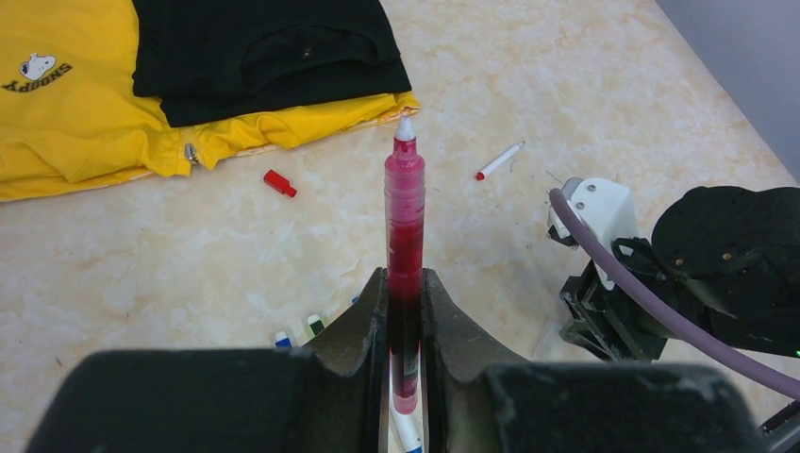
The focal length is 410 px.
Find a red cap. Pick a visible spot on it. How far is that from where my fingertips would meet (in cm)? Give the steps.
Where the fingertips would meet: pixel (406, 279), depth ≈ 14.9 cm
Red cap: pixel (275, 181), depth ≈ 40.5 cm
Forward = object depth − fingertip depth = 40.5 − 14.9 = 25.6 cm
Right of the fingertips ≈ -13.0 cm
Down from the fingertips ≈ -6.4 cm
Total distance = √(forward² + right² + down²) = √(25.6² + (-13.0)² + (-6.4)²) = 29.4 cm
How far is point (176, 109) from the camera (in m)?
0.39
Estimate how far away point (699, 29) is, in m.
0.69
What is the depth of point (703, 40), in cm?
69.0
